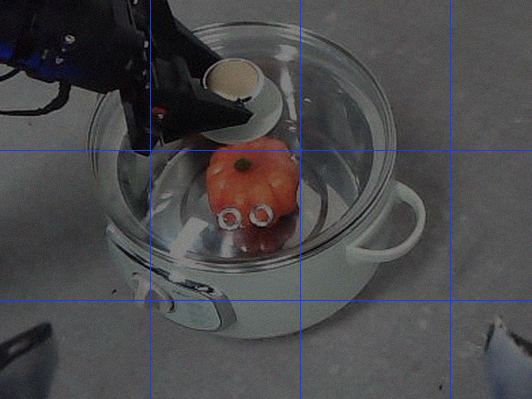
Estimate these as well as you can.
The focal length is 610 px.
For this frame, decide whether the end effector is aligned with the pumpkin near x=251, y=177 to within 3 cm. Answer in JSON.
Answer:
{"value": false}
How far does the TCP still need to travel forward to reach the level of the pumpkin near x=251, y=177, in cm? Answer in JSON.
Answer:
{"value_cm": 35.8}
